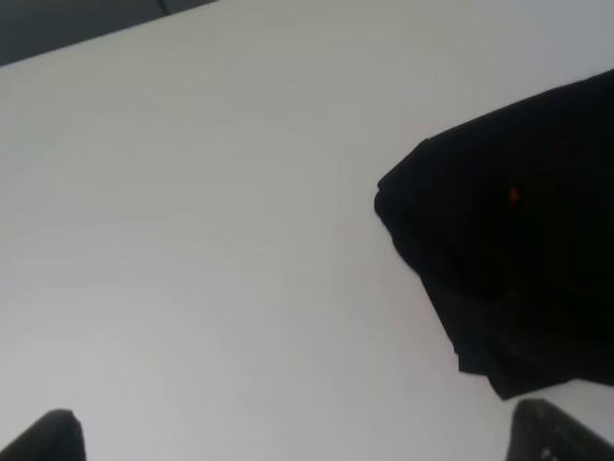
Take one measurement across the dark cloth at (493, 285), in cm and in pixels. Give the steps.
Physical size ≈ 17.8 cm
Endpoints: (493, 111), (493, 386)
Size in the image = 386 − 111 = 275 px
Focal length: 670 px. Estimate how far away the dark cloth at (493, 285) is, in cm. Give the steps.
Depth = focal length × physical size / size in the image = 670 × 17.8 / 275 = 43.4 cm
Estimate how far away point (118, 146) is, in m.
0.493
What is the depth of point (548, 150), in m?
0.433
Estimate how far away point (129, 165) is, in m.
0.490
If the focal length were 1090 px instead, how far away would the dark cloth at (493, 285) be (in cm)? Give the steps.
Depth = focal length × physical size / size in the image = 1090 × 17.8 / 275 = 70.6 cm
